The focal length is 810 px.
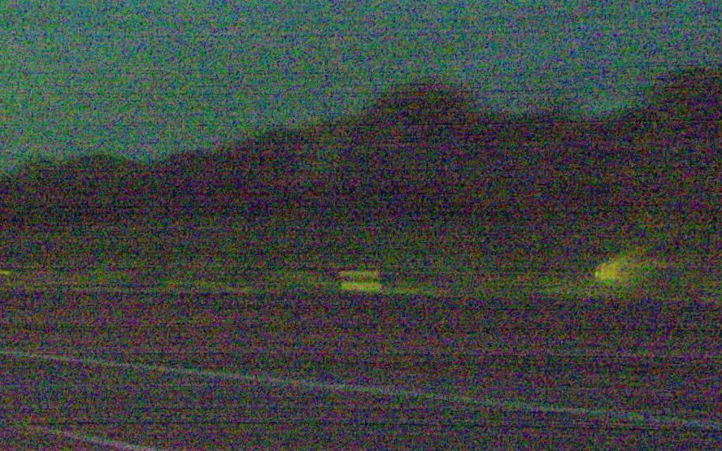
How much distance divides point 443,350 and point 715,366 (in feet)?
9.65

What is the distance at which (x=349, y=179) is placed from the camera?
1643 inches

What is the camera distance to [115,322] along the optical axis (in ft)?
44.9

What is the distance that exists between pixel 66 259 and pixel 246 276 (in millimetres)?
16326

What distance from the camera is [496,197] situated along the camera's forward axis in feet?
116

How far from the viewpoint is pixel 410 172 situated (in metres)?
38.2

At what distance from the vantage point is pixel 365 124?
45446mm

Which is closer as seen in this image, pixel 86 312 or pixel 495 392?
pixel 495 392

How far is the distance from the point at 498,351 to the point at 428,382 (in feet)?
3.29

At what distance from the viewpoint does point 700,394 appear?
9.07 meters

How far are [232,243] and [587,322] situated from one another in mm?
33317

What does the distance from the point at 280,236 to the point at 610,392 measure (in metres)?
32.4

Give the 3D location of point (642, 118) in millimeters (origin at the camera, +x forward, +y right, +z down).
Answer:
(37229, 11404, -4306)

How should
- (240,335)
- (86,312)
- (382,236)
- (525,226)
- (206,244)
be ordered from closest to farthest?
(240,335) < (86,312) < (525,226) < (382,236) < (206,244)

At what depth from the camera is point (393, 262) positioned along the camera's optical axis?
35.3 meters

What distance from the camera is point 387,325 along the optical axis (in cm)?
1112

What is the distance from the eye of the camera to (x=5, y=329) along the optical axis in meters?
15.1

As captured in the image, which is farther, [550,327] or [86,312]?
[86,312]

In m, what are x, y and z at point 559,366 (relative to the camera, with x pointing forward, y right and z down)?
(9.92, 2.21, 1.58)

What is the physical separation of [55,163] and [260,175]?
23624 millimetres

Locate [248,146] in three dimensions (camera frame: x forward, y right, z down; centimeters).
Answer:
(5062, -708, -484)

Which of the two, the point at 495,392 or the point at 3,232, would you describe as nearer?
the point at 495,392

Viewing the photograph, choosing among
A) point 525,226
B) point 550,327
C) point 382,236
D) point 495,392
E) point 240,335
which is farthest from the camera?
point 382,236
